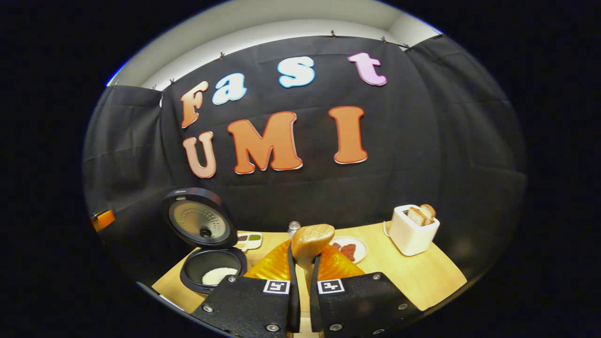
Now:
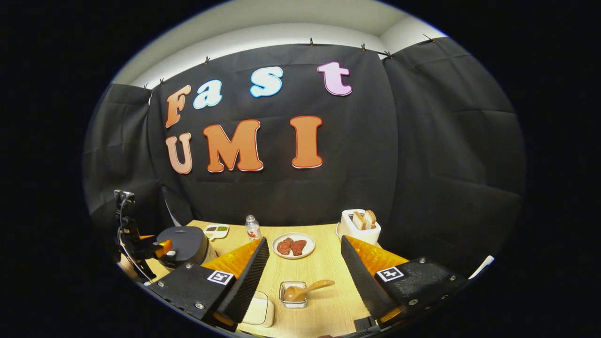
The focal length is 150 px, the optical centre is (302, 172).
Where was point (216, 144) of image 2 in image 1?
[244, 142]
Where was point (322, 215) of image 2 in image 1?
[369, 215]
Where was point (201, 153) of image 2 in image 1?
[226, 153]
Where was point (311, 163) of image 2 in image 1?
[355, 157]
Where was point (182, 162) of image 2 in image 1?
[204, 165]
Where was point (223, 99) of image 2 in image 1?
[248, 92]
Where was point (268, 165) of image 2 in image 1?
[307, 162]
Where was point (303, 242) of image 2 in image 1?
[352, 246]
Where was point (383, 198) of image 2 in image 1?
[427, 192]
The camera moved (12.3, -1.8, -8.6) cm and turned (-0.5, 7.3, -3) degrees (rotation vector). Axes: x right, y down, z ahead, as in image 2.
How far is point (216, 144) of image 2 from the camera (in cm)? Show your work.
Same point in image 1: (244, 142)
Lens distortion: too large to triangulate
Depth ≈ 75.9 cm
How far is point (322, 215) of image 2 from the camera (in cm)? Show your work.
Same point in image 1: (369, 215)
Lens distortion: too large to triangulate
Depth ≈ 87.1 cm
